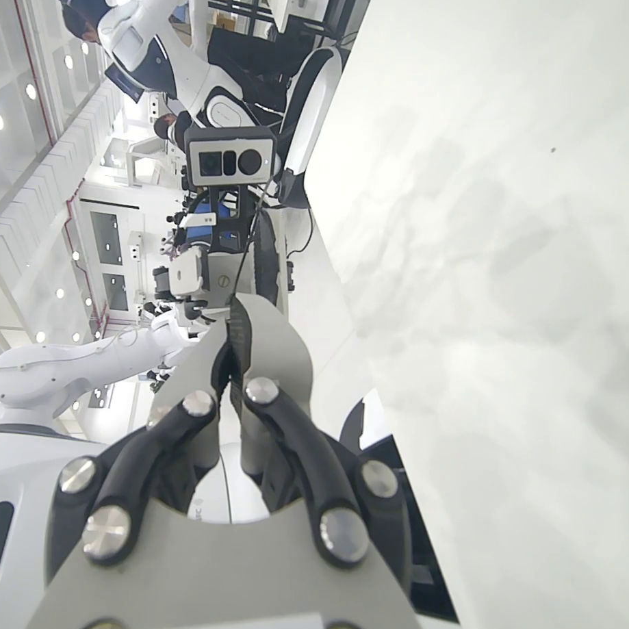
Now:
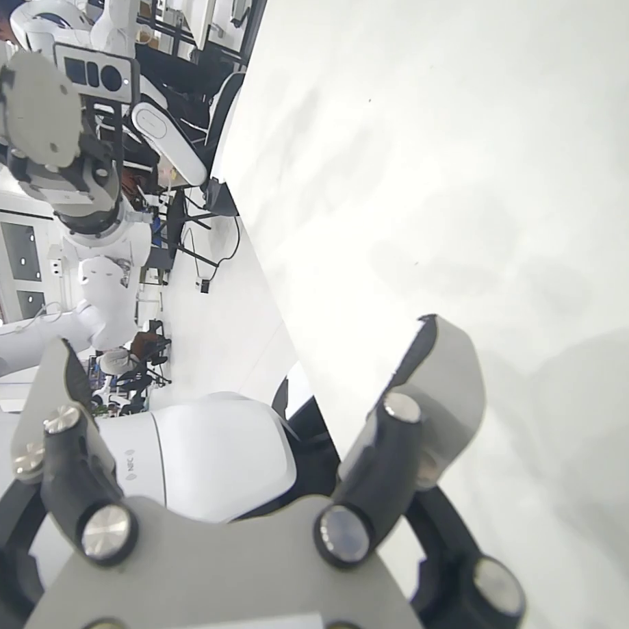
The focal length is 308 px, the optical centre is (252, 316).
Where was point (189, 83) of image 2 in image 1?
[266, 65]
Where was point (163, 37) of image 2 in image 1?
[239, 19]
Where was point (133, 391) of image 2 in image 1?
hidden
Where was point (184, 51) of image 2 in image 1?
[261, 30]
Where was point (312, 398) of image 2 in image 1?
[390, 436]
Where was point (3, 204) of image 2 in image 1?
[92, 195]
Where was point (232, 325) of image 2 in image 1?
[297, 321]
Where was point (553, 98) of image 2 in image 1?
out of view
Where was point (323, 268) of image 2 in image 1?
[442, 360]
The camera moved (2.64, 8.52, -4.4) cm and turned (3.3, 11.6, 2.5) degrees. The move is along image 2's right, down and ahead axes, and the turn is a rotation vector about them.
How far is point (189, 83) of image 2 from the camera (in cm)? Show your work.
In image 1: (266, 65)
Lens distortion: small
Corrected for the turn = (266, 65) rotated by (-3.3, -11.6, -2.5) degrees = (194, 91)
Shift in y = 91 - 83 = 8 px, too small to triangulate
Depth by eye ≈ 165.2 cm
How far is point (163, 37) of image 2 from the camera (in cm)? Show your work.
In image 1: (239, 19)
Lens distortion: small
Corrected for the turn = (239, 19) rotated by (-3.3, -11.6, -2.5) degrees = (165, 45)
Shift in y = 45 - 37 = 8 px, too small to triangulate
Depth by eye ≈ 186.3 cm
